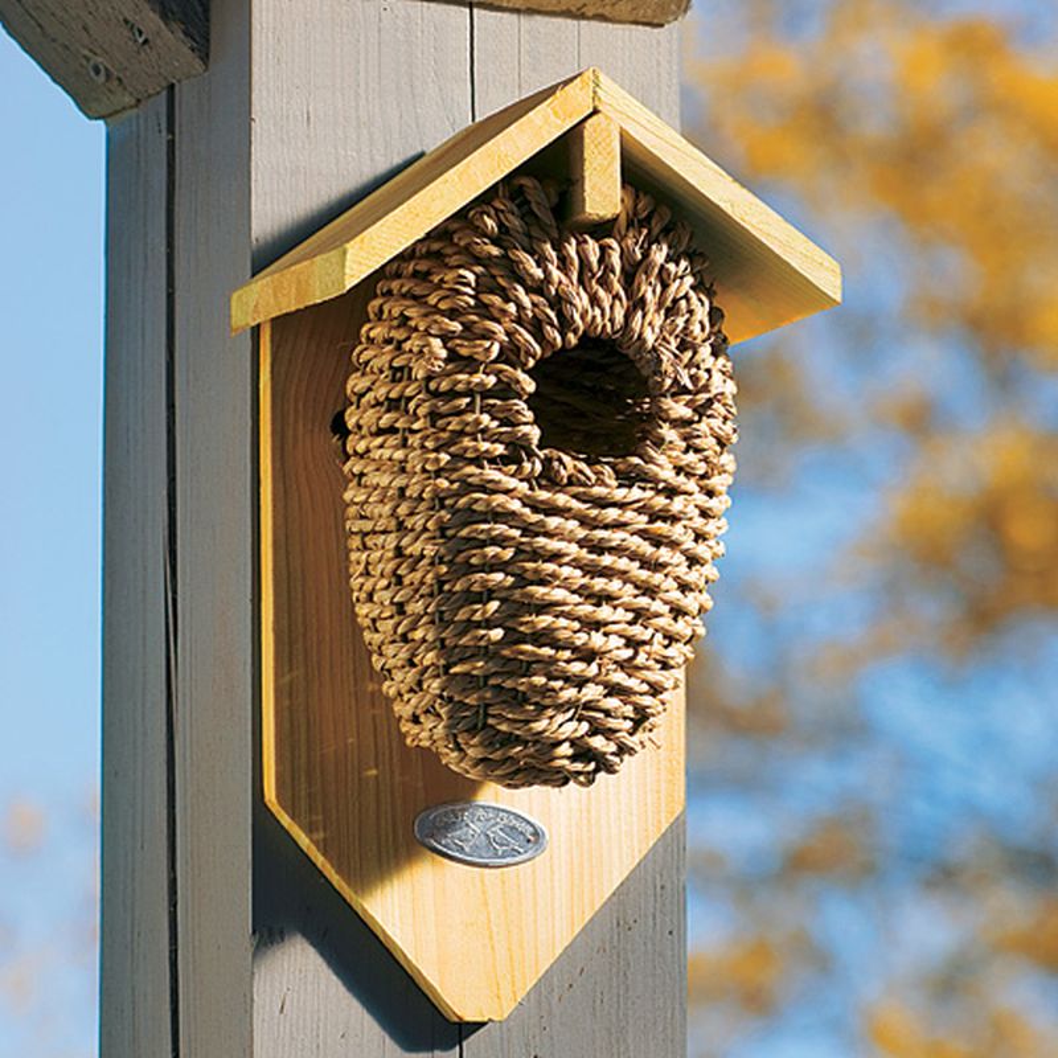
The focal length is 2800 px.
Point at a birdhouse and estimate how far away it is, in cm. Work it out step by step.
Position in the image: (503, 519)
Opposite edges: (423, 988), (582, 76)
Apparent span = sqrt((582 - 423)^2 + (988 - 76)^2) = 926 px
True span ≈ 26.7 cm
Distance = focal length * true span / apparent span = 2800 * 26.7 / 926 = 80.7 cm
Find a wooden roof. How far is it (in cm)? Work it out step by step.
Position in the image: (501, 147)
Opposite edges: (237, 290), (819, 247)
Apparent span = sqrt((819 - 237)^2 + (290 - 247)^2) = 584 px
True span ≈ 16.8 cm
Distance = focal length * true span / apparent span = 2800 * 16.8 / 584 = 80.5 cm
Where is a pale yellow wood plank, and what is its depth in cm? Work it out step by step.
Position in the image: (366, 749)
Opposite edges: (261, 347), (525, 992)
Apparent span = sqrt((525 - 261)^2 + (992 - 347)^2) = 697 px
True span ≈ 20.5 cm
Distance = focal length * true span / apparent span = 2800 * 20.5 / 697 = 82.4 cm
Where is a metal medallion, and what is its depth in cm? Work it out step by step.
Position in the image: (480, 833)
Opposite edges: (415, 825), (546, 843)
Apparent span = sqrt((546 - 415)^2 + (843 - 825)^2) = 132 px
True span ≈ 4.0 cm
Distance = focal length * true span / apparent span = 2800 * 4.0 / 132 = 84.8 cm
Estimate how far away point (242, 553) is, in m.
0.823
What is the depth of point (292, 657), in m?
0.813
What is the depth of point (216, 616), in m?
0.837
